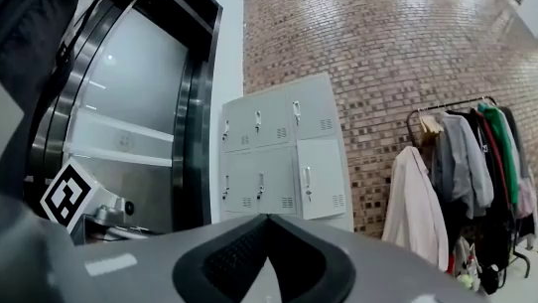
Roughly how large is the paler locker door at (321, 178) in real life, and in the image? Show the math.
Actual size ≈ 41.7 cm
Opposite edges: (317, 139), (325, 215)
Size in pixels = √((325 - 317)² + (215 - 139)²) = 76 px
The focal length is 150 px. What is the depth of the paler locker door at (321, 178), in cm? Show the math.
Depth = focal length · actual size / size in pixels = 150 · 41.7 / 76 = 82.3 cm
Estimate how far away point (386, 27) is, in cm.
124.6
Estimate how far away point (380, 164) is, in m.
1.053
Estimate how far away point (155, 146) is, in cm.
89.4
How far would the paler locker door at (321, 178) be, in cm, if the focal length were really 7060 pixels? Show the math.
Depth = focal length · actual size / size in pixels = 7060 · 41.7 / 76 = 3873.7 cm
